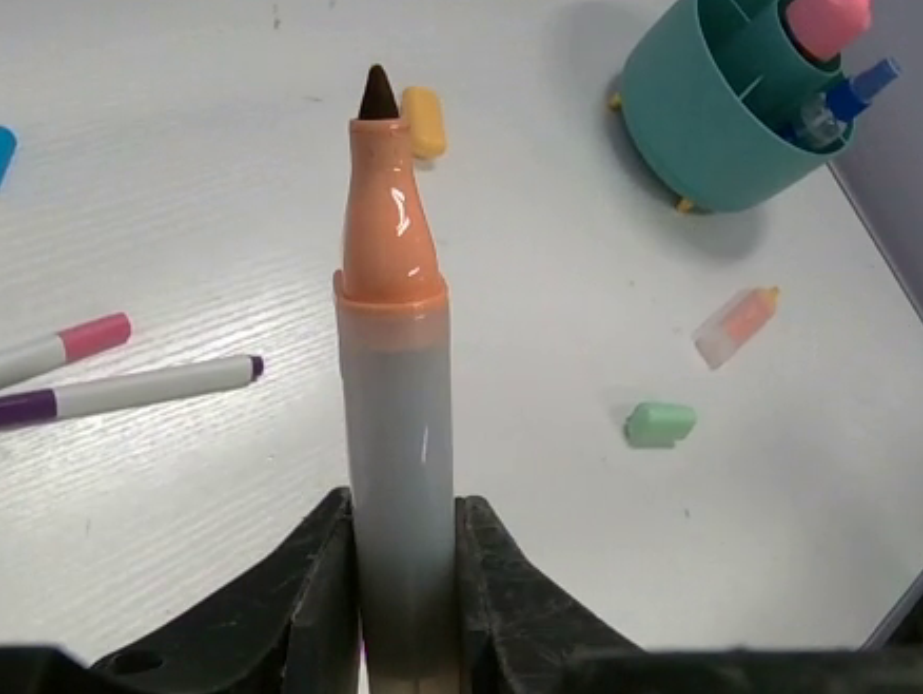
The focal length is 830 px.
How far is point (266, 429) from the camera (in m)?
0.380
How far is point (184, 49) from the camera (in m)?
0.428
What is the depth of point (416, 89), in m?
0.480
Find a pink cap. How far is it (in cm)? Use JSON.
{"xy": [831, 11], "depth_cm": 48.2}
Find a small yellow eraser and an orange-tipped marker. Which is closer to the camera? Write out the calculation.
Small yellow eraser: at (428, 131), depth: about 47.4 cm
Orange-tipped marker: at (390, 296), depth: about 9.8 cm
Comparison: 9.8 < 47.4
Closer: orange-tipped marker
